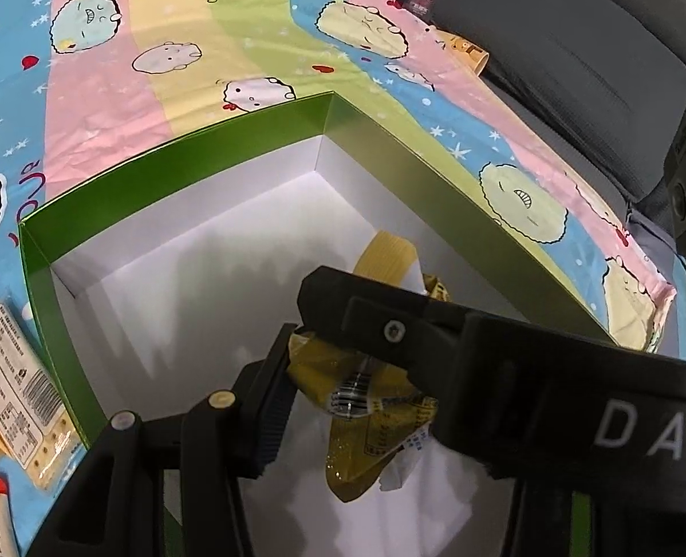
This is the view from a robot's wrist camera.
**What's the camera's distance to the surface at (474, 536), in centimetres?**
14.3

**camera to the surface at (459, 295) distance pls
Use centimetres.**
21.2

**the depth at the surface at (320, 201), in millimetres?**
241

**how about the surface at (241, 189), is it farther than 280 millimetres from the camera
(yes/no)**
No.

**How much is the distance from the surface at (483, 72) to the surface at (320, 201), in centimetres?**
52.6

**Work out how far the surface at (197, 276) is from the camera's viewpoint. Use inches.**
7.6

